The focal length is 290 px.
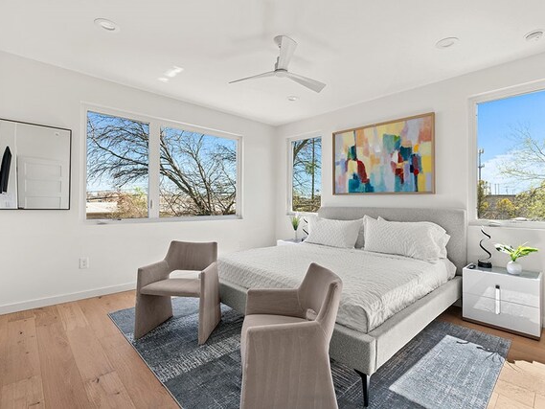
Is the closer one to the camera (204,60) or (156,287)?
(156,287)

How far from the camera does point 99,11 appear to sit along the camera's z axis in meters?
2.31

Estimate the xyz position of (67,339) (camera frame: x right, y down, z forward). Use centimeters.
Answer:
(-171, 113, 254)

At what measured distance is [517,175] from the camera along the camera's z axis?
2.91m

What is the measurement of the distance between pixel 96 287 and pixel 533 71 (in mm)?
5250

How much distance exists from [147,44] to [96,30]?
15.5 inches

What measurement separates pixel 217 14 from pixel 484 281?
10.8 ft

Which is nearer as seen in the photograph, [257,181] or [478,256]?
[478,256]

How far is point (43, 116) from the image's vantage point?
3.27 meters

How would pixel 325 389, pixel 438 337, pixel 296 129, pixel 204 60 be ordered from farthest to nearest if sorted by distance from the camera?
1. pixel 296 129
2. pixel 204 60
3. pixel 438 337
4. pixel 325 389

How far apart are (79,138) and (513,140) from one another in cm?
476

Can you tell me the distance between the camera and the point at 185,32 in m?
2.54

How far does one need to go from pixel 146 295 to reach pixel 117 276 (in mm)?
1480

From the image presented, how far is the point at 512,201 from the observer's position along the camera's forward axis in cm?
293

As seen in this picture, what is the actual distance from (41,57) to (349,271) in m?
3.72

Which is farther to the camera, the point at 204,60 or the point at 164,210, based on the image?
the point at 164,210

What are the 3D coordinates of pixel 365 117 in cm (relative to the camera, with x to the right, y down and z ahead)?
(133, -124, 413)

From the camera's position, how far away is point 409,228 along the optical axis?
3.16 m

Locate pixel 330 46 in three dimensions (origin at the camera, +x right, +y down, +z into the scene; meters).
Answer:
(0.54, -1.46, 2.69)

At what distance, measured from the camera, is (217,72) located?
3.30m

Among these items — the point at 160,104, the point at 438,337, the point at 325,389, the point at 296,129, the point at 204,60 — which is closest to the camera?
the point at 325,389

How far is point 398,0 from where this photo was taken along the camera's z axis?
2053 mm

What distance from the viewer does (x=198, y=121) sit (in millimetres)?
4484
